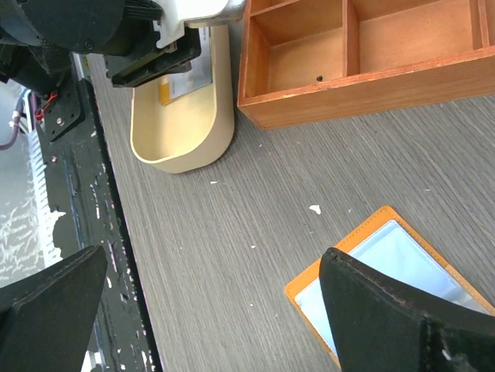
Q1. Tell me the along-axis distance from the gripper's tips to the orange wallet @ column 381, row 258. Use millimeters. Leave out the unit.
A1. 61

Q2. Is the target, the orange wallet @ column 381, row 258, left or right of where the fingers are?
A2. right

